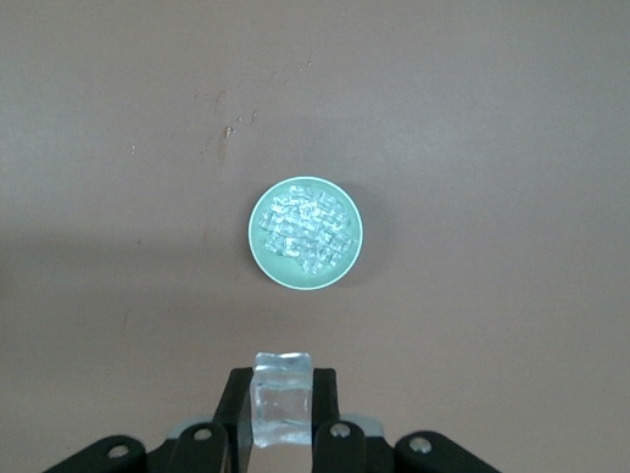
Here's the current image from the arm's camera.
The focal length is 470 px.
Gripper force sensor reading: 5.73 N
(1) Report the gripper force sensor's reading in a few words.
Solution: 5.73 N
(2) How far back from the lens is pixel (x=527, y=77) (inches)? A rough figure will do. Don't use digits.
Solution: twenty-three inches
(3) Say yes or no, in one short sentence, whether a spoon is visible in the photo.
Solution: No, there is no spoon visible.
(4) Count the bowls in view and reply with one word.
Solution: One
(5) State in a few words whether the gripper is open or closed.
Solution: Partly open, around a clear block
